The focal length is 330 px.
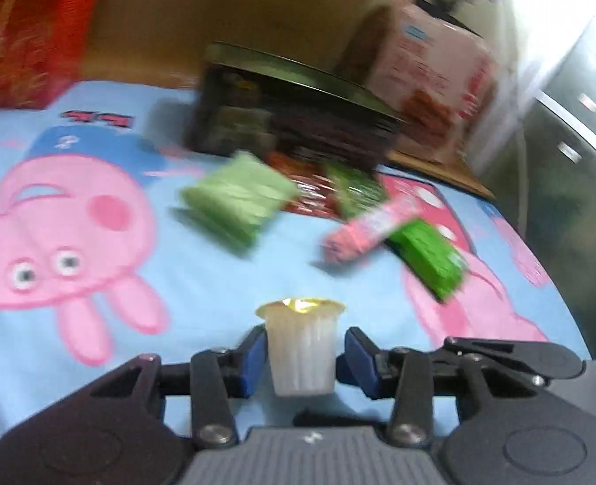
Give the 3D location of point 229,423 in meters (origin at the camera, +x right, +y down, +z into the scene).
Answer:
(-0.015, 0.039, 0.063)

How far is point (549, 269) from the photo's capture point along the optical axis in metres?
0.513

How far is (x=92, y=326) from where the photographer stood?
13.3 centimetres

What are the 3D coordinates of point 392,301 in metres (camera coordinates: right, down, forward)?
(0.068, 0.042, 0.229)

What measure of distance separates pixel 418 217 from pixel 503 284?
0.140 meters

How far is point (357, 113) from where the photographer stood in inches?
11.20

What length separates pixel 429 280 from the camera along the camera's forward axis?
257 mm

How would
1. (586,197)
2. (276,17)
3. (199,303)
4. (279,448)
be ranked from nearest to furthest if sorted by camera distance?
1. (279,448)
2. (199,303)
3. (276,17)
4. (586,197)

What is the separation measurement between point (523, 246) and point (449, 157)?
7.96 inches

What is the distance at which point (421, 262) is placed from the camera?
0.860 ft

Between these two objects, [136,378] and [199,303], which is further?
[199,303]

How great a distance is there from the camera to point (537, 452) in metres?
0.042

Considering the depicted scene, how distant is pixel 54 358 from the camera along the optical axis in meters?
0.113

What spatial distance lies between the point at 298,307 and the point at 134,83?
38.4 centimetres

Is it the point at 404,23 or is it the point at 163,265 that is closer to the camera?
the point at 163,265

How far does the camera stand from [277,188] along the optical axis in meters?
0.241

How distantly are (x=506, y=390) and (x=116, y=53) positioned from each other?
49.4 cm
